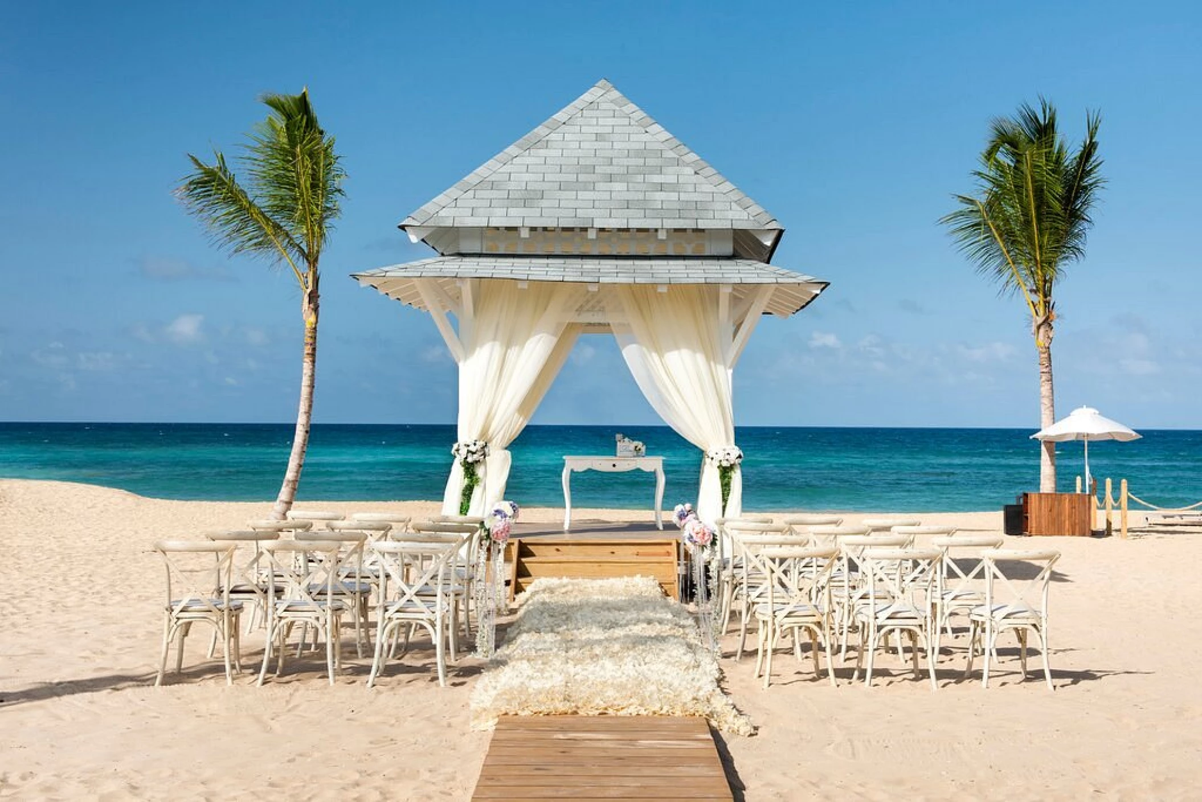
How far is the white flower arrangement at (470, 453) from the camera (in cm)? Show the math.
Opposite edges: (451, 452), (488, 452)
True size ≈ 33.6 cm
Size in pixels = 488 - 451 = 37 px
Focal length ≈ 1020 px
Distance = focal length * true size / size in pixels = 1020 * 33.6 / 37 = 926.3 cm
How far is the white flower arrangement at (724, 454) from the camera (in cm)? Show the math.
Opposite edges: (706, 458), (743, 453)
True size ≈ 33.4 cm
Size in pixels = sqrt((743 - 706)^2 + (458 - 453)^2) = 37 px
Distance = focal length * true size / size in pixels = 1020 * 33.4 / 37 = 920.8 cm
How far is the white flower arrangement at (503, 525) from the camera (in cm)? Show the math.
Opposite edges: (509, 500), (493, 542)
True size ≈ 37.4 cm
Size in pixels = sqrt((509 - 493)^2 + (542 - 500)^2) = 45 px
Distance = focal length * true size / size in pixels = 1020 * 37.4 / 45 = 847.7 cm
